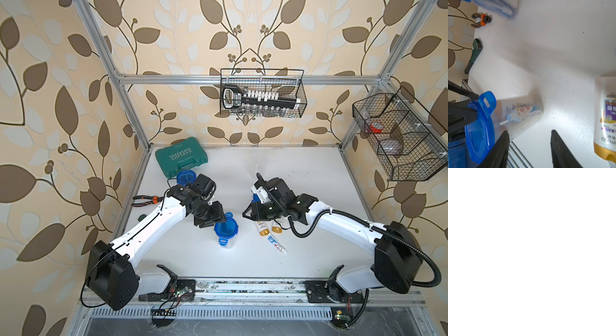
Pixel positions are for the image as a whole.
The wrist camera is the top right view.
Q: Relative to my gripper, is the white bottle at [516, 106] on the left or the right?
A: left
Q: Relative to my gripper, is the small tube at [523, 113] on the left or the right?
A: left
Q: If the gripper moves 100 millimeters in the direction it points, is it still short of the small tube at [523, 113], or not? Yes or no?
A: No.
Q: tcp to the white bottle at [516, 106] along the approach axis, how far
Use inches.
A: 3.3
